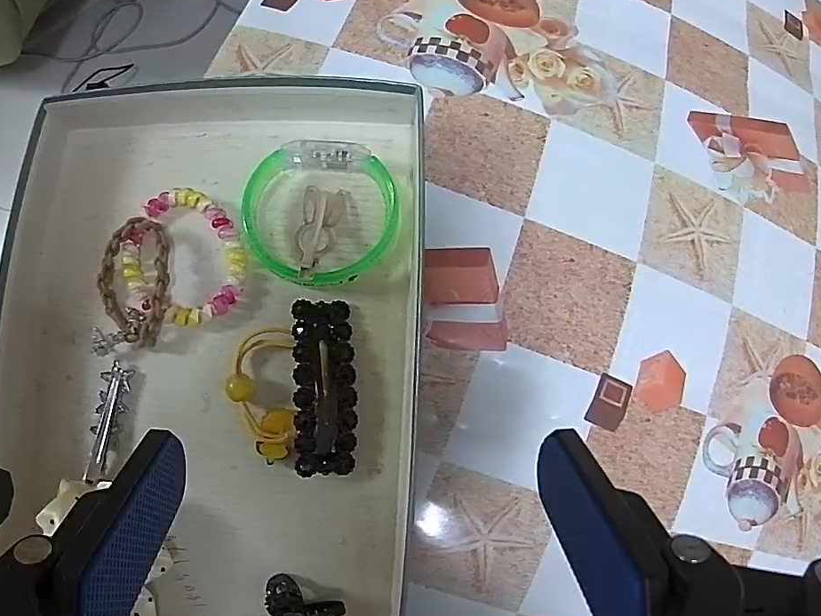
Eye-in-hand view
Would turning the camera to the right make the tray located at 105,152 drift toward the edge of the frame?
yes
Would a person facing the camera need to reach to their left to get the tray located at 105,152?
no
